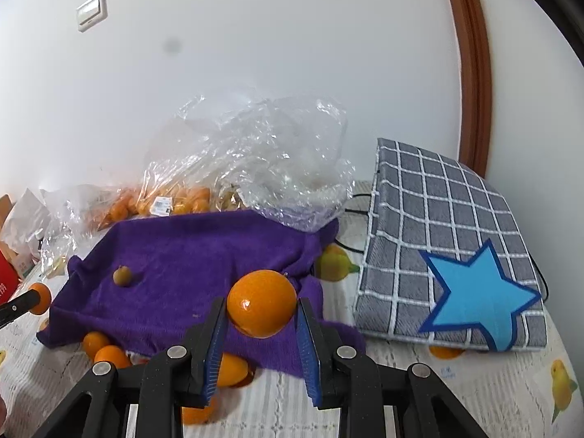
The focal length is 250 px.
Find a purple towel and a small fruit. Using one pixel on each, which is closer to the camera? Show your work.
Purple towel: at (185, 261), depth ≈ 33.6 cm
Small fruit: at (262, 302), depth ≈ 10.8 cm
Comparison: 10.8 < 33.6
Closer: small fruit
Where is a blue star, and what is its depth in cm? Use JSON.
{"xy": [469, 280], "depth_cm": 20.3}
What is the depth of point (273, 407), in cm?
17.1
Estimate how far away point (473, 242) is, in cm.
23.5
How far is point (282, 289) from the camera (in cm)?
11.2
